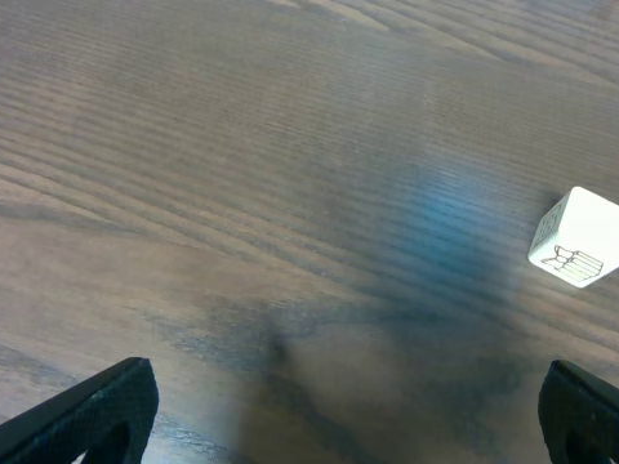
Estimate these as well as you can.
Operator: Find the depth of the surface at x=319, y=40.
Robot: Approximately 26.5 centimeters.
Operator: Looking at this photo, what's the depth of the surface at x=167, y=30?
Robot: Approximately 26.6 centimeters.
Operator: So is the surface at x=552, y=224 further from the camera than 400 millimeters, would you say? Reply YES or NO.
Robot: NO.
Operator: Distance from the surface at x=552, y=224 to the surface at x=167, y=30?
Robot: Best guess: 24.8 centimeters.
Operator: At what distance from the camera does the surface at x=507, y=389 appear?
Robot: 17.0 centimeters from the camera.
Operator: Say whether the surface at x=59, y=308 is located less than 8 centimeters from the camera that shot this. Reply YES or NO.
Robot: NO.
